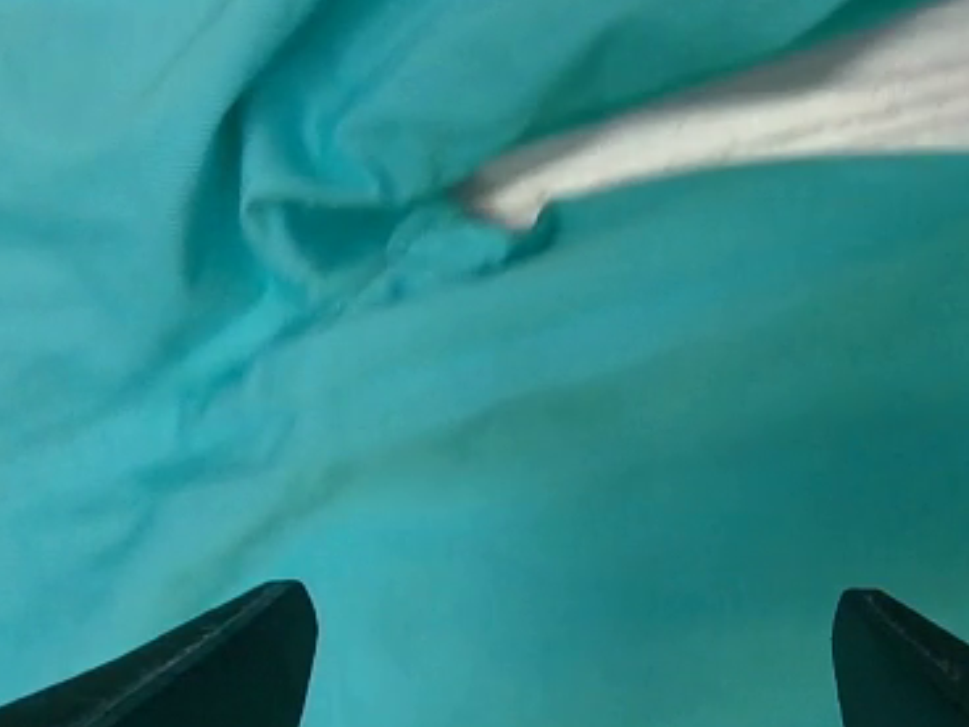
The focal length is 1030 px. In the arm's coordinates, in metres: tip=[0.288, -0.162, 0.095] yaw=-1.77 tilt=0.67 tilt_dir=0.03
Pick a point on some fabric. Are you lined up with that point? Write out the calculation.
Fabric: pixel (151, 327)
Going straight down, the gripper lands at: (648, 490)
Error right in the picture ≈ -0.119 m
Error up in the picture ≈ 0.032 m
Picture right, in the arm's axes = (cos(yaw), sin(yaw)) = (cos(-1.77), sin(-1.77)) = (-0.198, -0.980)
Picture up, in the arm's axes = (-sin(yaw), cos(yaw)) = (0.980, -0.198)
Move = error right × picture right + error up × picture up = -0.119 × (-0.198, -0.980) + 0.032 × (0.980, -0.198) = (0.055, 0.110) m
Target = tip + move = (0.288, -0.162) + (0.055, 0.110) = (0.343, -0.052) m
Length of the move = √(0.055² + 0.110²) = 0.123 m
Lined up (within 0.02 m)? 0.123 ≥ 0.02, so no
